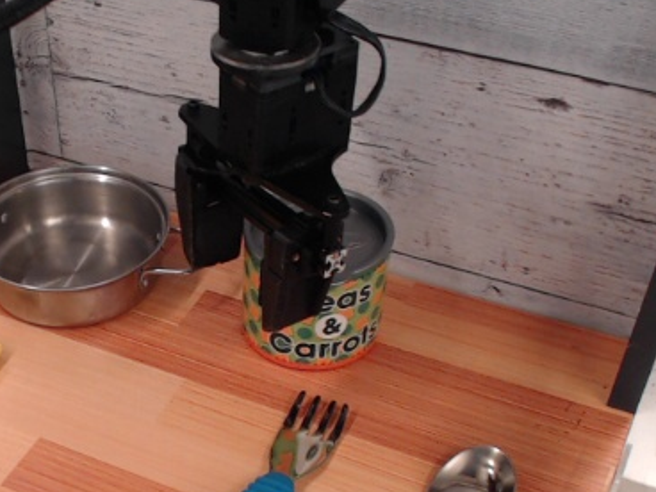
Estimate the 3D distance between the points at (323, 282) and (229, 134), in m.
0.070
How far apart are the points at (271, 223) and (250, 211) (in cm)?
1.5
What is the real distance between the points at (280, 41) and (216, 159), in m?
0.083
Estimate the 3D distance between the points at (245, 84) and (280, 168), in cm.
3.6
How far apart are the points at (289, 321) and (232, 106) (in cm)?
9.0
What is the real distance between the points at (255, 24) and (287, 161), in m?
0.056
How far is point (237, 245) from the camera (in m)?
0.490
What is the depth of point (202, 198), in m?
0.462
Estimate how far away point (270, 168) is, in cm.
41.6
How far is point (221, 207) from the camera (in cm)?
47.1
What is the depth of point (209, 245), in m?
0.480
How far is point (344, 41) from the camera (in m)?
0.403
